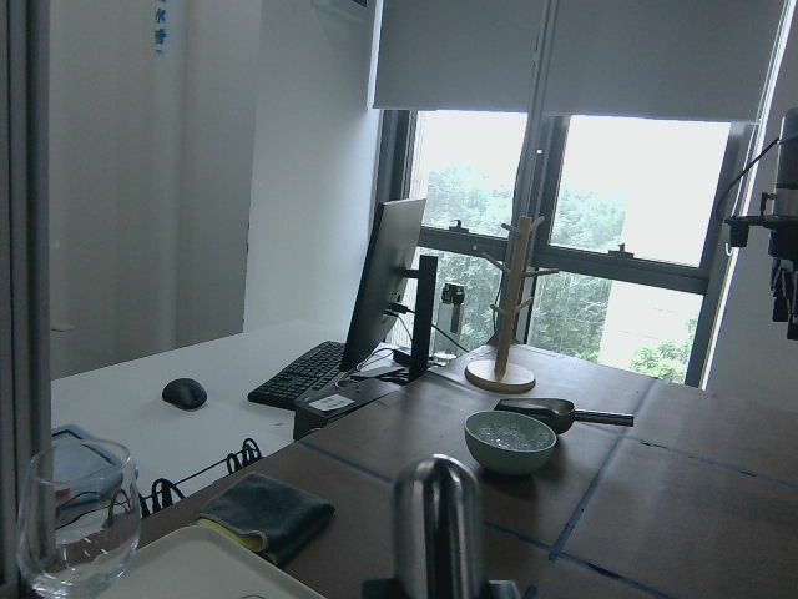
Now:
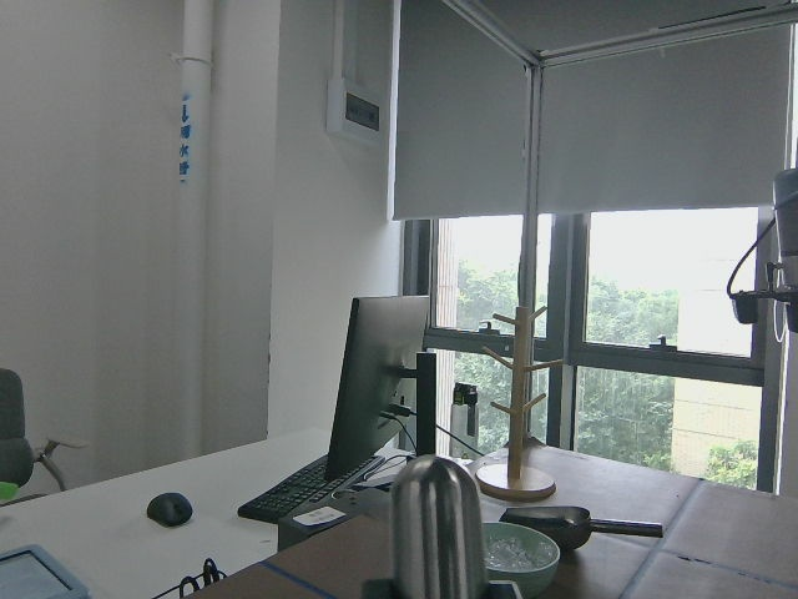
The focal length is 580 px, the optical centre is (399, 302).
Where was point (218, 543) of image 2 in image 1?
[239, 425]
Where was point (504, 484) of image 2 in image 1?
[491, 378]
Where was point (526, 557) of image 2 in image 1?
[527, 440]
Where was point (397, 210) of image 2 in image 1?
[378, 97]
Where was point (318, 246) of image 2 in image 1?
[296, 135]
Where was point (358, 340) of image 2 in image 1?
[375, 247]
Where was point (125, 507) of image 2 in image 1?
[139, 391]
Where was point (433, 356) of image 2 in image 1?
[434, 259]
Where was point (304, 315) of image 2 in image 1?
[281, 205]
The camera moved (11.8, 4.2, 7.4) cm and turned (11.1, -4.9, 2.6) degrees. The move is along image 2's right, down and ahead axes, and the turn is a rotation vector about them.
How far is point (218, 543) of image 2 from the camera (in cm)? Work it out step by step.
Same point in image 1: (239, 425)
Lens distortion: small
Without the rotation = (239, 425) rotated by (-11.1, 4.9, -2.6) degrees = (292, 552)
Disparity in x = 292 - 218 = 74 px
Pixels from centre = 292 - 399 = -107 px
Depth = (focal length · move right - pixels from centre · move ahead) / disparity = (580 · 11.8 - (-107) · 7.4) / 74 = (6844 - (-791.8)) / 74 = 7635.8 / 74 = 103.2 cm
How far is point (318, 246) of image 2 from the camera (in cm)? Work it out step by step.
Same point in image 1: (296, 135)
Lens distortion: small
Without the rotation = (296, 135) rotated by (-11.1, 4.9, -2.6) degrees = (345, 256)
Disparity in x = 345 - 318 = 27 px
Pixels from centre = 345 - 399 = -54 px
Depth = (focal length · move right - pixels from centre · move ahead) / disparity = (580 · 11.8 - (-54) · 7.4) / 27 = (6844 - (-399.6)) / 27 = 7243.6 / 27 = 268.3 cm
